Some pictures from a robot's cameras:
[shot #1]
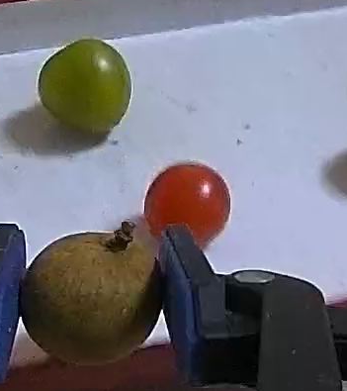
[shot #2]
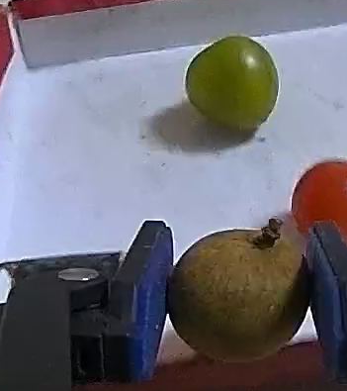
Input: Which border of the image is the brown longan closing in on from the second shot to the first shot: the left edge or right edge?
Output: Left edge
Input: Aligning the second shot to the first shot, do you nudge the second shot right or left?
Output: Left
